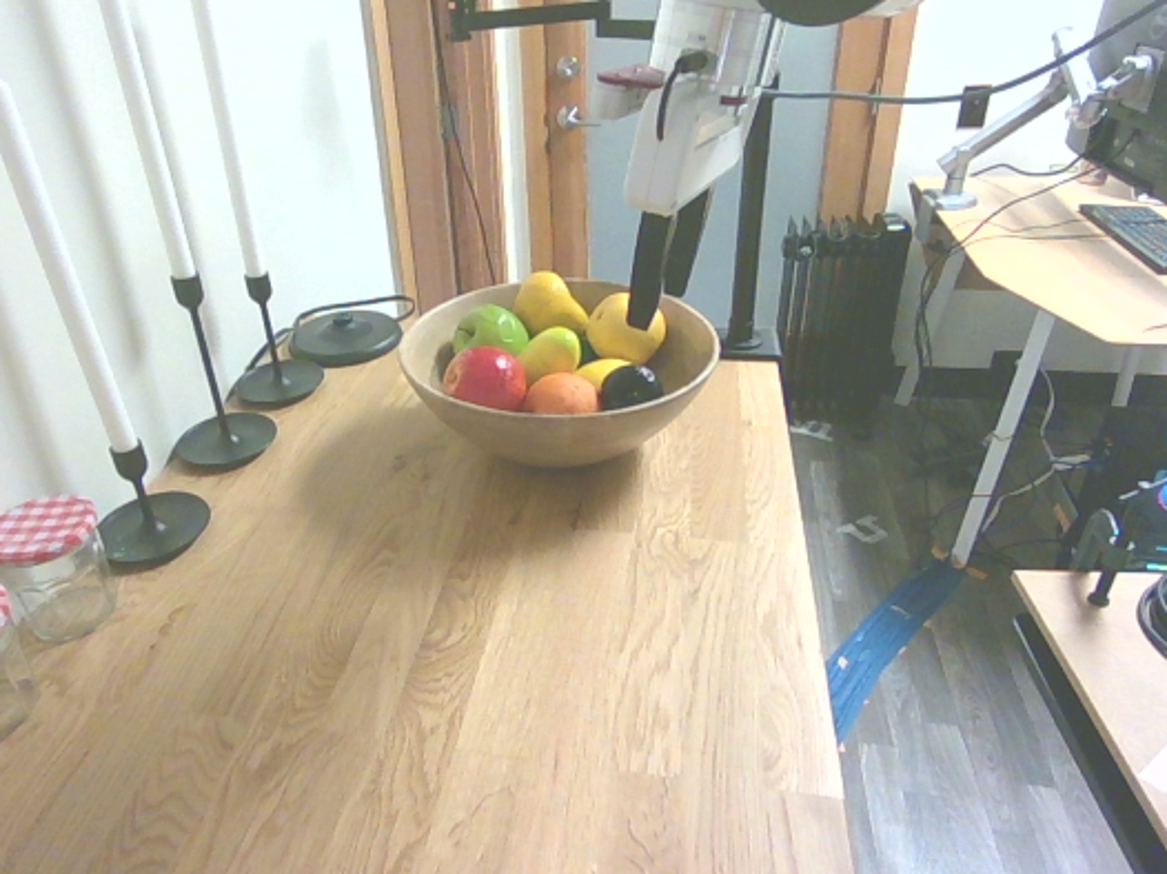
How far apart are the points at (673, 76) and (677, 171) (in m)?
0.058
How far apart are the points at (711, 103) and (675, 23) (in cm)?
5.9
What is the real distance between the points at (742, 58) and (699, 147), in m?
0.061
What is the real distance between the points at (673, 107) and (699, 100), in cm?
1.9
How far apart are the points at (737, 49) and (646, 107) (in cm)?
7.7
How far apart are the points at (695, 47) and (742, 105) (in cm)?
5.9
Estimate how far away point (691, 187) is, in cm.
60.0
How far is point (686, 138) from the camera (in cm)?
55.2
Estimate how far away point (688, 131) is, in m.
0.552
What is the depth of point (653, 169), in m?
0.562
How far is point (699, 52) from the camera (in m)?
0.576
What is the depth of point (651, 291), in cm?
64.5
